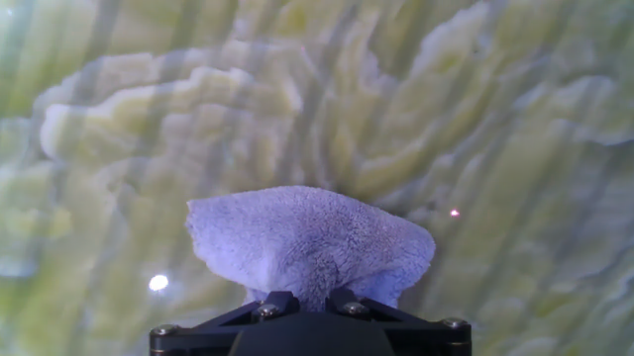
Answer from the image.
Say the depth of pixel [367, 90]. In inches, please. ~10.4 in
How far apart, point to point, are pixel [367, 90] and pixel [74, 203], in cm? ~18.4 cm
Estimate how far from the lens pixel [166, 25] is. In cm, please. ~24.5 cm
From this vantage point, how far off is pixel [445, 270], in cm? ~30.1 cm
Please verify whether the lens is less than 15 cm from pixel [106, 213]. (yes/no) no
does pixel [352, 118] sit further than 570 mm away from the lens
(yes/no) no
